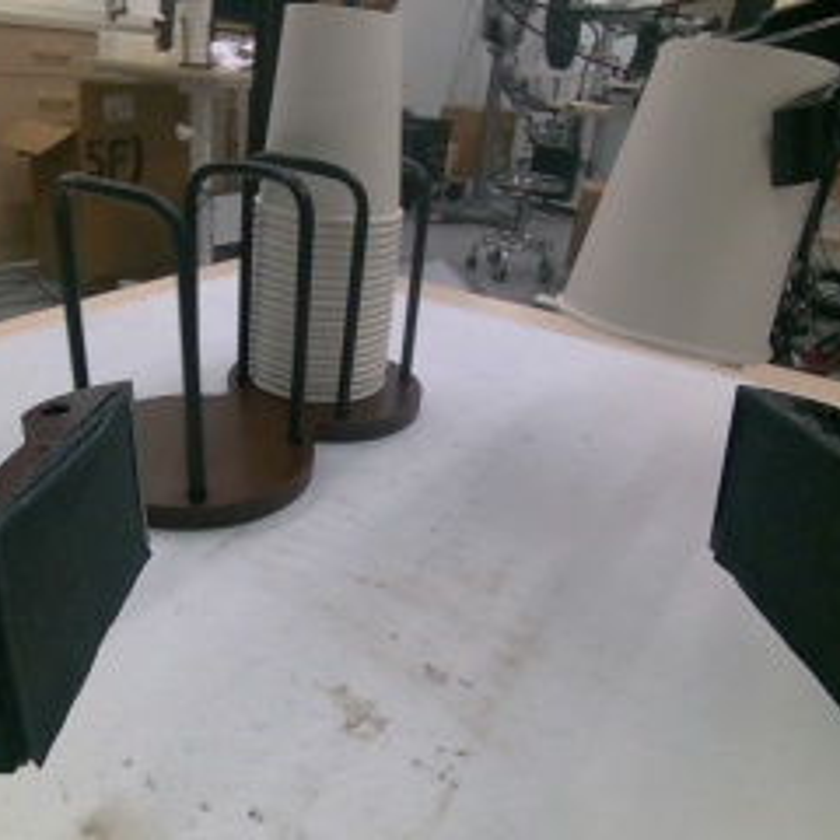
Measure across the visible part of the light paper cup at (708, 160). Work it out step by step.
True size ≈ 8.9 cm
Edges: (658, 344), (741, 43)
Apparent size = √((741 − 658)² + (344 − 43)²) = 312 px
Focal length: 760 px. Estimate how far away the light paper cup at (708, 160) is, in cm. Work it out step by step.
Depth = focal length × true size / apparent size = 760 × 8.9 / 312 = 21.7 cm
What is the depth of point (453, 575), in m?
0.29
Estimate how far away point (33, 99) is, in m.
2.72
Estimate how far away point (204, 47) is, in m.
2.25
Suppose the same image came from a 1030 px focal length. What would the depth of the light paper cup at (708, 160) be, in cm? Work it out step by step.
Depth = focal length × true size / apparent size = 1030 × 8.9 / 312 = 29.4 cm
